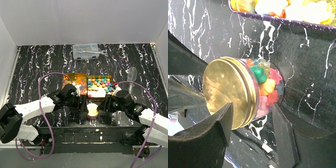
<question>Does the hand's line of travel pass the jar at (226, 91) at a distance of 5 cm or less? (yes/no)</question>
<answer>yes</answer>
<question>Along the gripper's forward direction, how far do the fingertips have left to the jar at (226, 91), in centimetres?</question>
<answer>2.2</answer>
